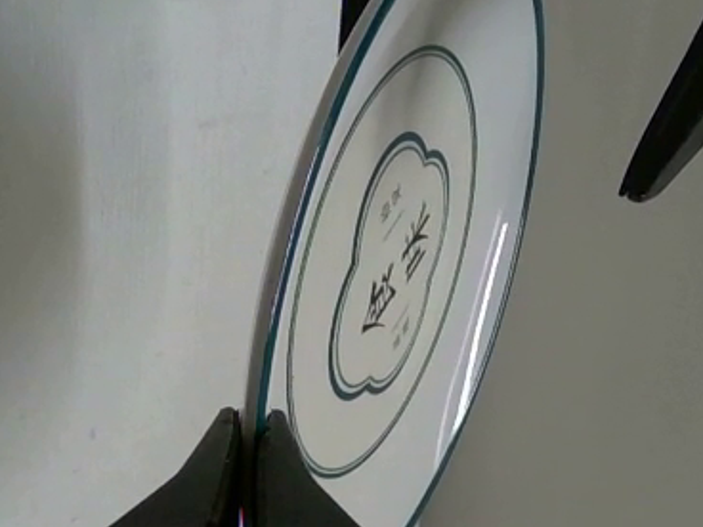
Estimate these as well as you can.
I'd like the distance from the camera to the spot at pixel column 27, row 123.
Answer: Somewhere near 29.0 cm.
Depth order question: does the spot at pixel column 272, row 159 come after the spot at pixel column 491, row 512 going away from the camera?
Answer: No
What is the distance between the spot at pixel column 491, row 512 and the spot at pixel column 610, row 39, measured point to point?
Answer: It's about 41.5 cm.
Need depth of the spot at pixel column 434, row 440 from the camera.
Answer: 25.7 cm from the camera.
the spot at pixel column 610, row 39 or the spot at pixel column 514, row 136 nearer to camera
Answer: I'd say the spot at pixel column 514, row 136.
